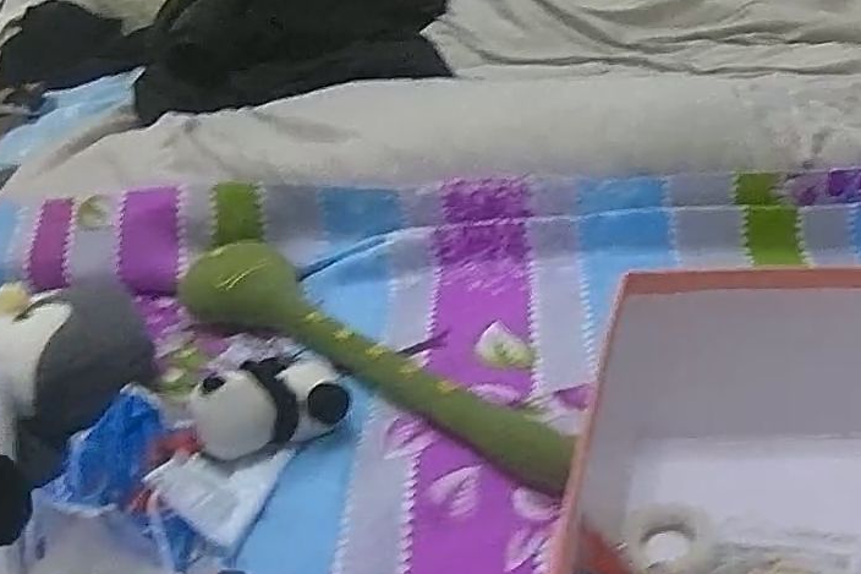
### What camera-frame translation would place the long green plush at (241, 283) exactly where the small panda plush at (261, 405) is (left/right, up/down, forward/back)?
right 4.2 cm, down 9.8 cm and back 15.6 cm

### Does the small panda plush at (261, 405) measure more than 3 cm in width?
yes

